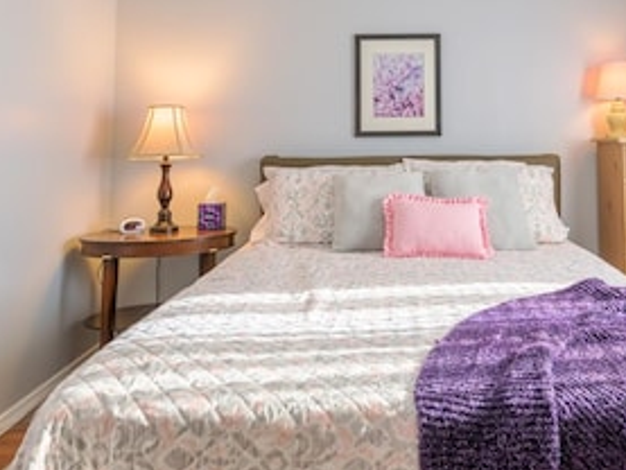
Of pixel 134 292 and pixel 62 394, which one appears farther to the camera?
pixel 134 292

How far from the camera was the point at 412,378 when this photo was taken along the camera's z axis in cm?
107

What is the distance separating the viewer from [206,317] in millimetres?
1542

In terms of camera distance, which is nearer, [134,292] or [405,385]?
[405,385]

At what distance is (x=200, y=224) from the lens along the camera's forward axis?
3.28 m

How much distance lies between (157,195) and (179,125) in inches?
18.9

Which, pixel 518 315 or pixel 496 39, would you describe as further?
pixel 496 39

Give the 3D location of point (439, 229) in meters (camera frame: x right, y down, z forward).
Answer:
(0.55, -0.03, 2.31)

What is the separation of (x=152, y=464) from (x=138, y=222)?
2.16 metres

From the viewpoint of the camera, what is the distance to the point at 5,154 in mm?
2522

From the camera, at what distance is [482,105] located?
3118mm

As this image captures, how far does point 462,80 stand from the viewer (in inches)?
123

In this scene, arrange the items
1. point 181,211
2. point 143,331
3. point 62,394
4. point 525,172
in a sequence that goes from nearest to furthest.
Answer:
1. point 62,394
2. point 143,331
3. point 525,172
4. point 181,211

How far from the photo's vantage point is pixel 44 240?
2854 mm

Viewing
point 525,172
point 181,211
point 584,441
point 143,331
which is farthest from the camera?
point 181,211

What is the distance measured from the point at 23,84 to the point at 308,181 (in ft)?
4.03

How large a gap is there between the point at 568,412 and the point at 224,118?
9.20 ft

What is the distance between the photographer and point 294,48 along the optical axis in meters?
3.29

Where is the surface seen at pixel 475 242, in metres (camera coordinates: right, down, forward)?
(0.69, 0.03, 2.27)

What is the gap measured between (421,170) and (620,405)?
1.99m

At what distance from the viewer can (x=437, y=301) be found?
1.58 meters

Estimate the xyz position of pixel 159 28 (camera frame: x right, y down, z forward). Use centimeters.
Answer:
(-81, -119, 341)

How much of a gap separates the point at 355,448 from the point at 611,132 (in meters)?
2.64
